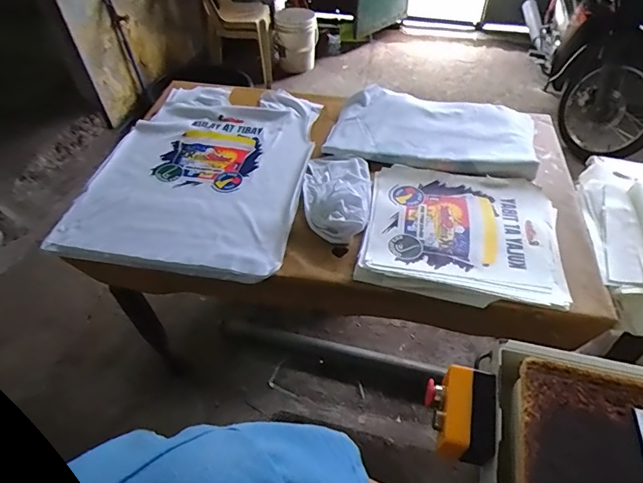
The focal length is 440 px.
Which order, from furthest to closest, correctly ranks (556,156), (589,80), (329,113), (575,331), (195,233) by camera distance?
(589,80), (329,113), (556,156), (195,233), (575,331)

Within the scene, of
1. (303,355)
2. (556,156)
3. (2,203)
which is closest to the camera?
(556,156)

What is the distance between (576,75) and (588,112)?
20.9 cm

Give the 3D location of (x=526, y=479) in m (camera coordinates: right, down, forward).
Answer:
(0.233, 0.270, 0.503)

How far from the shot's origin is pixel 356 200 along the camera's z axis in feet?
3.36

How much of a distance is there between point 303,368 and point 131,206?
2.817 feet

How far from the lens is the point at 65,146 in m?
2.40

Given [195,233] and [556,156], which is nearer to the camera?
[195,233]

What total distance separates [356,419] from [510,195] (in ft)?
2.84

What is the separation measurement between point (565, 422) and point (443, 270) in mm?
404

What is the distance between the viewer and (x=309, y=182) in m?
1.11

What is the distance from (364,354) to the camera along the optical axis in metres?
1.59

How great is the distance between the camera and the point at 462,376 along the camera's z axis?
0.62 meters

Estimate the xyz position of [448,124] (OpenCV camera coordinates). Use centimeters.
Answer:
(36.4, -33.5, 126.9)

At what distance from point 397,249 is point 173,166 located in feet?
2.11

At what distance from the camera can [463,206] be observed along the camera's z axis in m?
1.03

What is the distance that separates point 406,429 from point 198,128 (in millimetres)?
1129

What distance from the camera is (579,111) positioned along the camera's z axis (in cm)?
242.8

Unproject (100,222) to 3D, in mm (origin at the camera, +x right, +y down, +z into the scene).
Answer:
(-513, -43, 1029)

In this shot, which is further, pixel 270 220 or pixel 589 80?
pixel 589 80

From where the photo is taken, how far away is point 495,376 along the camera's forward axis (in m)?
0.62

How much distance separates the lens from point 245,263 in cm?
94.1
